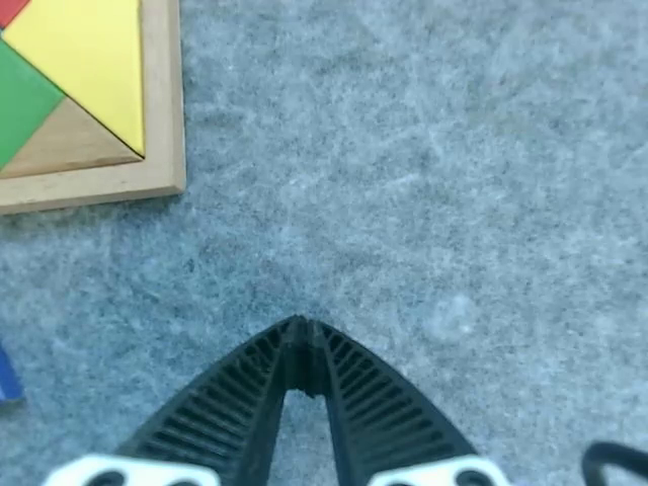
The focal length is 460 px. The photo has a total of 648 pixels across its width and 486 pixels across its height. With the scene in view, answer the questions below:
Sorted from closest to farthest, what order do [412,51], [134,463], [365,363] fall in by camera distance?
[134,463] < [365,363] < [412,51]

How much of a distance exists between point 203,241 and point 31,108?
7.0 centimetres

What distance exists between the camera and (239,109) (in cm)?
15.0

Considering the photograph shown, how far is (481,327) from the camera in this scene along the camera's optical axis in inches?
5.22

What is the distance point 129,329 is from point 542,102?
14.6cm

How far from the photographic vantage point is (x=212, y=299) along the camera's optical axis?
14.2cm

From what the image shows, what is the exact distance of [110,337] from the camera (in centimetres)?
14.3

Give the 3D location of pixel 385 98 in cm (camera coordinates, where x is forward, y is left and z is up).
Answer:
(14.6, -1.6, 4.6)

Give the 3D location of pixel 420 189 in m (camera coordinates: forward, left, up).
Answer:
(0.140, -0.026, 0.016)

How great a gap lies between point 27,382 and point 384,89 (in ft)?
0.478

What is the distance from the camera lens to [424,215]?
139 millimetres

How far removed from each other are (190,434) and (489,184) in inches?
4.15

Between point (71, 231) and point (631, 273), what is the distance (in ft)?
0.565

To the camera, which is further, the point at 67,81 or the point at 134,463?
the point at 67,81

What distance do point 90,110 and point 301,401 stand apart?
0.112 metres

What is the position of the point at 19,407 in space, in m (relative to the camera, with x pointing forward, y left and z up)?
(0.142, 0.099, -0.051)

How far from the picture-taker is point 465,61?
0.476 ft

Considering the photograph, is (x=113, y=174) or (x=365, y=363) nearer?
(x=365, y=363)

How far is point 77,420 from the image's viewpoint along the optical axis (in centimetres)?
14.0

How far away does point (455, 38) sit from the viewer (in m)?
0.147

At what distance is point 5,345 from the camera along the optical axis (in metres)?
0.146

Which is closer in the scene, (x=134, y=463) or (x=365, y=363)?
(x=134, y=463)

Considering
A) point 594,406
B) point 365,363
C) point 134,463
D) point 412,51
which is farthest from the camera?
point 412,51
